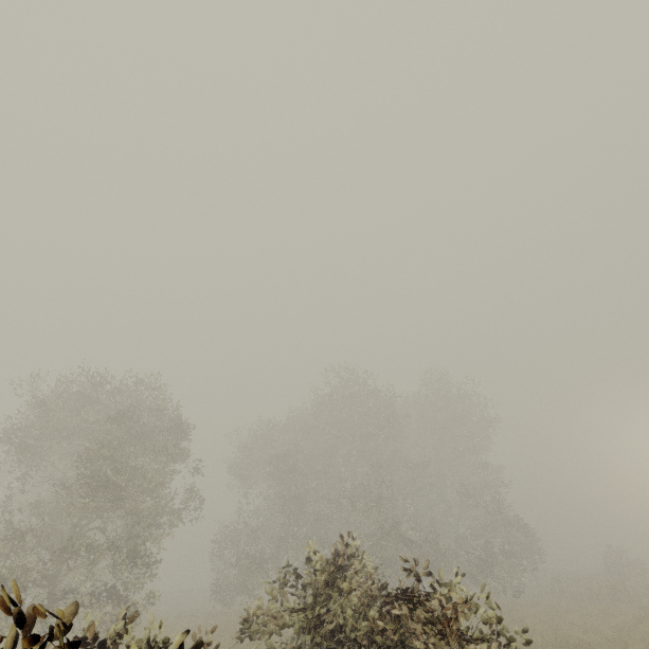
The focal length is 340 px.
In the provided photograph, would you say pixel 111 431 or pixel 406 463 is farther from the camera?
pixel 406 463

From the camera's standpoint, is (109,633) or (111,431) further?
(111,431)

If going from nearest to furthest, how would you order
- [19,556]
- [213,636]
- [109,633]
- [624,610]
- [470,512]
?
[109,633] < [19,556] < [213,636] < [624,610] < [470,512]

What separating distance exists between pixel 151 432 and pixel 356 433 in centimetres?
1469

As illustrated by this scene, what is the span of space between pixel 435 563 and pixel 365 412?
11327 millimetres

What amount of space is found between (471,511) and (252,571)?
54.9 feet

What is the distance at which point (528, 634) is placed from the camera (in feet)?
47.5

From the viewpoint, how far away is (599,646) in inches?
468

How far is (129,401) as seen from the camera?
17276 mm

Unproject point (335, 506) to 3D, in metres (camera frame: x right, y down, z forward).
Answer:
(0.79, 13.61, 24.28)

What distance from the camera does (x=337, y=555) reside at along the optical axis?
709 cm

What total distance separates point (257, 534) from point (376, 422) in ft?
43.7

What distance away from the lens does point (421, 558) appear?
74.6 ft

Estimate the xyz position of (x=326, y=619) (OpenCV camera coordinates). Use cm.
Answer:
(4, 490, 540)

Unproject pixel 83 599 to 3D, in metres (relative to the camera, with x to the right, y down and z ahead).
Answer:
(-9.05, 10.53, 12.38)

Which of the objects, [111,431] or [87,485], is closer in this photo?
[87,485]

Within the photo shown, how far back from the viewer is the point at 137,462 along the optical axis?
49.2 ft

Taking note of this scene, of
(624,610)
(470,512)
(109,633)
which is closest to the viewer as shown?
(109,633)

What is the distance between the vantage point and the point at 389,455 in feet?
90.2

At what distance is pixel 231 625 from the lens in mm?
19262

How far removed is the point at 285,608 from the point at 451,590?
10.7 feet
